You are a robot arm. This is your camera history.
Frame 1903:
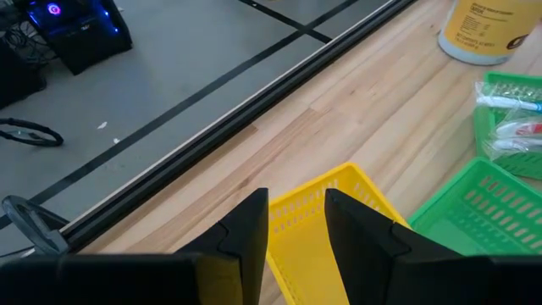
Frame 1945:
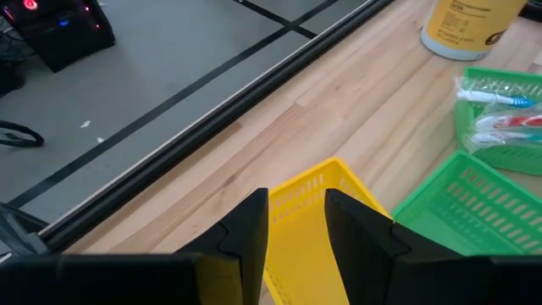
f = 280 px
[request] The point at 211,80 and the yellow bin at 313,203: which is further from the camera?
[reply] The point at 211,80.
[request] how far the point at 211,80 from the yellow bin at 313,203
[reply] About 154.3cm apart.
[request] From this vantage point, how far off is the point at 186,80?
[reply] Maybe 169.1cm.
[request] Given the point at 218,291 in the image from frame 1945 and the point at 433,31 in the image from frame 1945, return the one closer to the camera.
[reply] Looks like the point at 218,291 in the image from frame 1945.
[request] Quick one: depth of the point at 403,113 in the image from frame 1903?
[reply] Maybe 36.6cm.
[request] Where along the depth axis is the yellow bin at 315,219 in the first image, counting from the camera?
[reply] Roughly 28.3cm from the viewpoint.
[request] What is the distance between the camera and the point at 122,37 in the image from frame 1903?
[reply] Around 191.1cm.
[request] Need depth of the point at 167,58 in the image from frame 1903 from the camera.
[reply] The camera is 189.3cm from the point at 167,58 in the image from frame 1903.
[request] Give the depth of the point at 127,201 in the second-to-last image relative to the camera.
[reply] Depth: 30.5cm.
